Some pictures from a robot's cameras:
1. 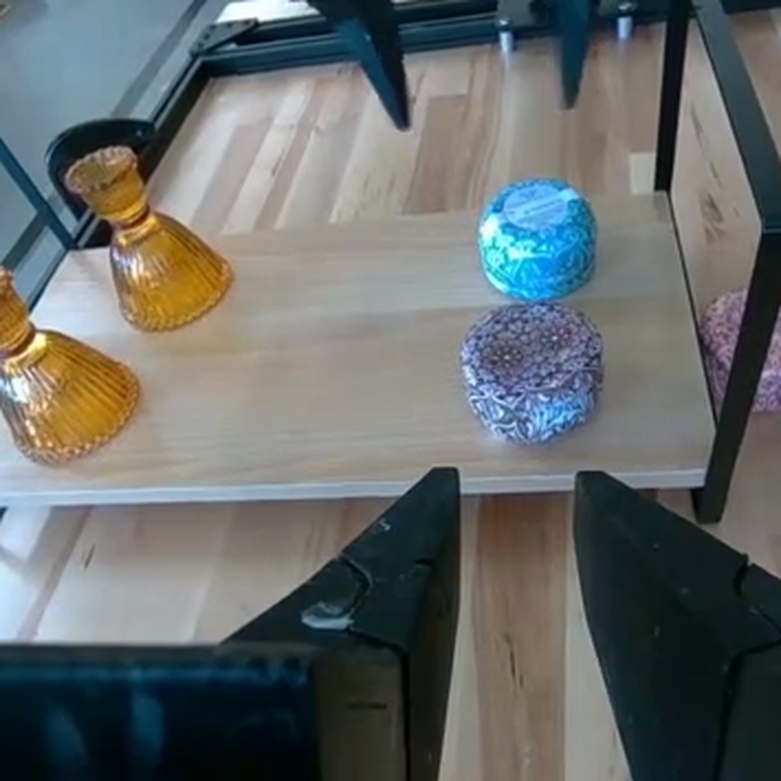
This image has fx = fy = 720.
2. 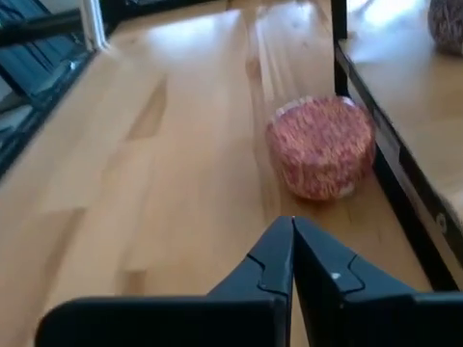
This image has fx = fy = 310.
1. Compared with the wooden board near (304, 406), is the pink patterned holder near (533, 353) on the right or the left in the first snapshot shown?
right
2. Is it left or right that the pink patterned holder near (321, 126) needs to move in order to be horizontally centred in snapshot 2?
left
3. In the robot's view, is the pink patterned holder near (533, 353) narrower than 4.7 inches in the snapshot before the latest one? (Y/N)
Y
